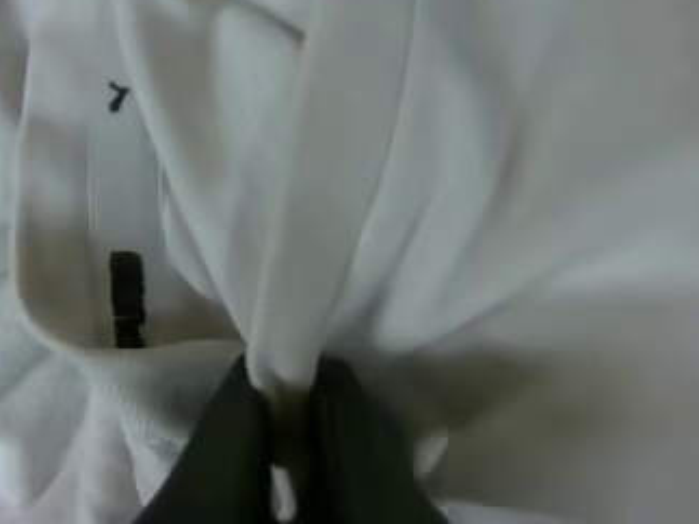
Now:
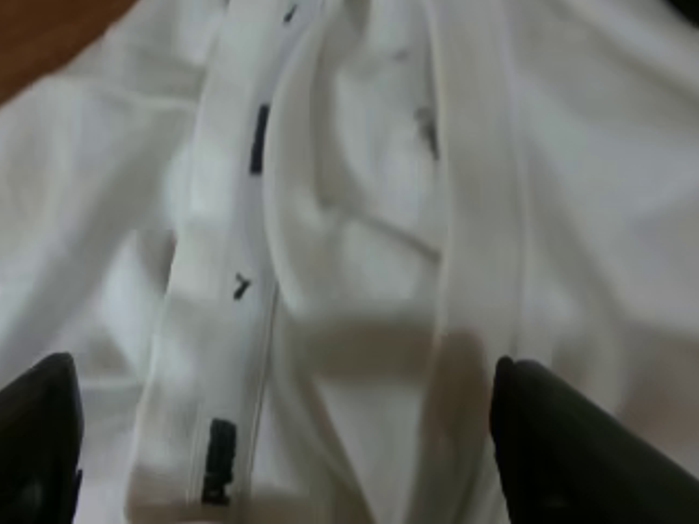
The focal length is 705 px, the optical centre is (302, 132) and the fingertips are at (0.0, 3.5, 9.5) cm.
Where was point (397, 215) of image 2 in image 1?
out of view
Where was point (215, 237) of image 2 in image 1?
[74, 42]
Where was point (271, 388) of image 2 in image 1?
[170, 205]
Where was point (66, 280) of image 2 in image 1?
out of view
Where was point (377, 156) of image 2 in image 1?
out of view
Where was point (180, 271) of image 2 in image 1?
[37, 88]
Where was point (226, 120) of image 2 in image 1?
out of view
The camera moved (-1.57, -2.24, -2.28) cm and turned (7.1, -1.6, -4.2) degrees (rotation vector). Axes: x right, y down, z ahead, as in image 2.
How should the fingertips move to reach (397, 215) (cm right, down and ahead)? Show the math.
Match in image 1: out of view, so can't triangulate
Estimated depth ≈ 12.6 cm
Right of the camera = (x − centre x) × depth / focal length = (397 − 302) × 12.6 / 705 = 1.7 cm
Down from the camera = (y − centre y) × depth / focal length = (215 − 132) × 12.6 / 705 = 1.5 cm
Offset = (right, down, depth) − fingertips = (1.7, 1.5, 12.6) − (0.0, 3.5, 9.5) = (1.7, -2.0, 3.1) cm
Is that point where the fingertips would close? no
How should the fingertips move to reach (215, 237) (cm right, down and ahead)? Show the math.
Match in image 1: (74, 42)
Lens distortion: small
With the camera's turn undone = (74, 42) rotated by (-7.1, 1.6, 4.2) degrees = (101, 115)
Disparity in y = 115 − 237 = -122 px
Pixels from centre = 115 − 132 = -17 px
Depth = (focal length × move down − pixels from centre × move ahead) / disparity = (705 × (-2.24) − (-17) × (-2.28)) / (-122) = (-1579.2 − 38.76) / (-122) = -1617.96 / (-122) = 13.3 cm
Right of the camera = (x − centre x) × depth / focal length = (215 − 302) × 13.3 / 705 = -1.6 cm
Down from the camera = (y − centre y) × depth / focal length = (237 − 132) × 13.3 / 705 = 2.0 cm
Offset = (right, down, depth) − fingertips = (-1.6, 2.0, 13.3) − (0.0, 3.5, 9.5) = (-1.6, -1.5, 3.8) cm
Is that point where the fingertips would close? no
